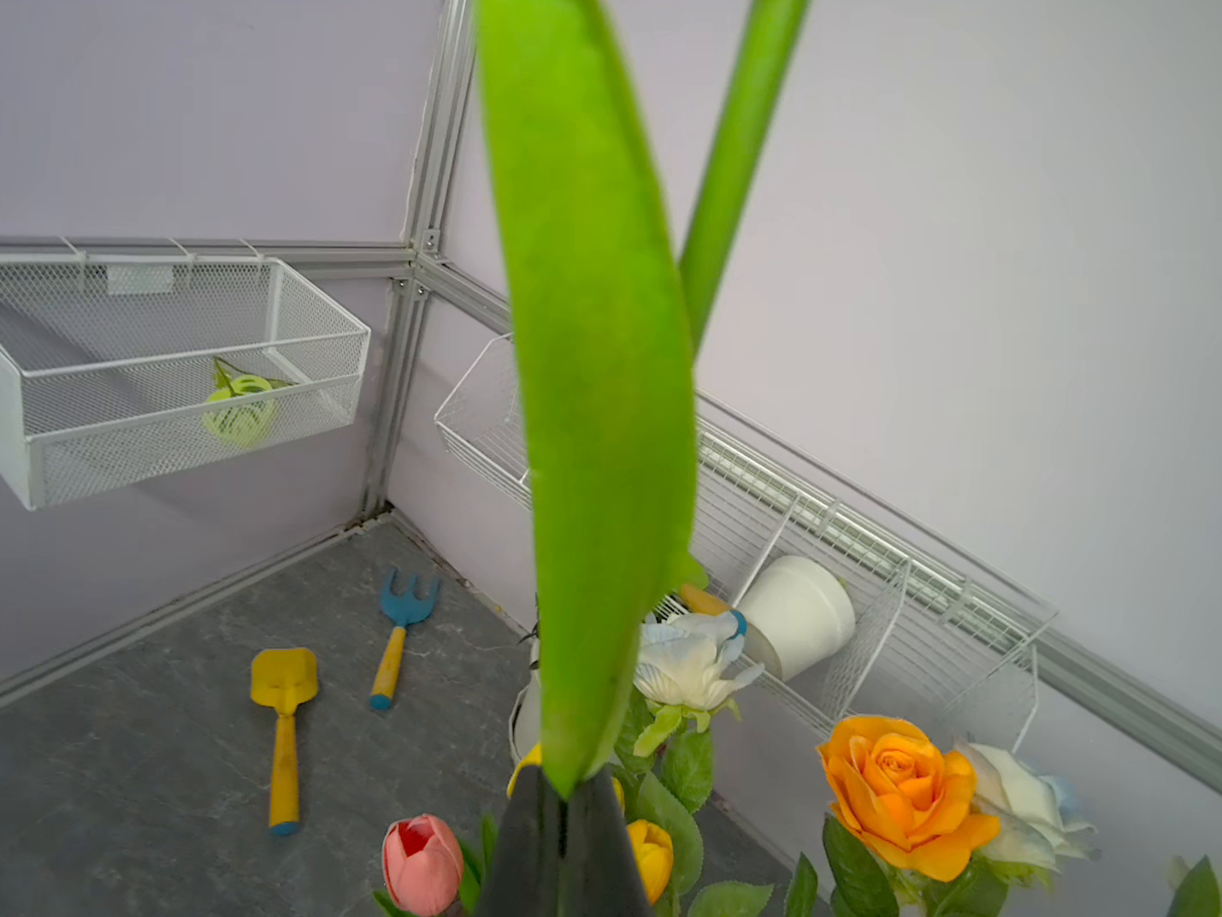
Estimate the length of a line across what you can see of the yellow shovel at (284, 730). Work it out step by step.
Physical size ≈ 19.2 cm
Edge pixels: (284, 649), (284, 835)
Apparent size = 835 - 649 = 186 px
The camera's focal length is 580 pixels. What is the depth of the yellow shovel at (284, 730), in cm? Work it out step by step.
Depth = focal length · physical size / apparent size = 580 · 19.2 / 186 = 59.9 cm
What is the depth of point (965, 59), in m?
0.428
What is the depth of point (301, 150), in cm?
57.3
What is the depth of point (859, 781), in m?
0.297
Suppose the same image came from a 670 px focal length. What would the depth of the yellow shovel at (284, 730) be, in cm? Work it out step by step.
Depth = focal length · physical size / apparent size = 670 · 19.2 / 186 = 69.2 cm
